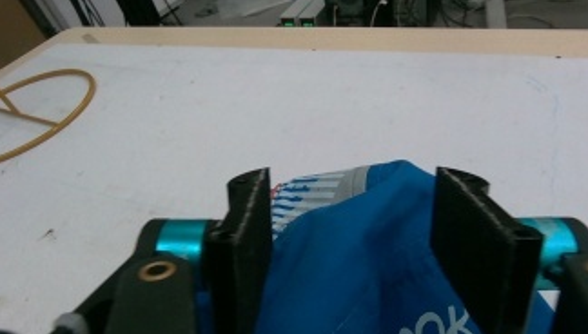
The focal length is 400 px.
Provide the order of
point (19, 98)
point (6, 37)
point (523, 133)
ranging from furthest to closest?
point (6, 37)
point (19, 98)
point (523, 133)

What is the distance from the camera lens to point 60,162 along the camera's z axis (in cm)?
33.5

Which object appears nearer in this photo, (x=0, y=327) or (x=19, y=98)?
(x=0, y=327)

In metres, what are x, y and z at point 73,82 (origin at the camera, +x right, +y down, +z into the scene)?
(-0.242, -0.092, 0.447)

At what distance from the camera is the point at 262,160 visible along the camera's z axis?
27.7cm

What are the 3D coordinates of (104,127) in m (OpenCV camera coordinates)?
(-0.168, -0.034, 0.360)

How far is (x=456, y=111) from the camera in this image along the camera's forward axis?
0.880 feet

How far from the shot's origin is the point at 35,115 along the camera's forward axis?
409 mm

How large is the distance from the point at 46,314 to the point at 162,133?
0.158 m

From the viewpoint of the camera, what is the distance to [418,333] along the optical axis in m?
0.099

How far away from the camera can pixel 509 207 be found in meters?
0.203

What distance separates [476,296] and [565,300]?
0.016 m

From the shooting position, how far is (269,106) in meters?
0.324

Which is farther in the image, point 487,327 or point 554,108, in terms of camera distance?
point 554,108

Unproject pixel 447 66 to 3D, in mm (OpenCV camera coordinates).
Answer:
(121, -79, 309)

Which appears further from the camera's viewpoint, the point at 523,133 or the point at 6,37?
the point at 6,37

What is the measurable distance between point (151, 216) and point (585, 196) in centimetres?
25.3

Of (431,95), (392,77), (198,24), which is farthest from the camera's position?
(198,24)

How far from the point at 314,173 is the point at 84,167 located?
19.1cm

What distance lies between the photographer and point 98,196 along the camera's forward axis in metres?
0.288

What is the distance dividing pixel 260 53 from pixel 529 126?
25.1 cm

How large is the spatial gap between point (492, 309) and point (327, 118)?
23.3 centimetres

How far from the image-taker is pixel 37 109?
1.369ft
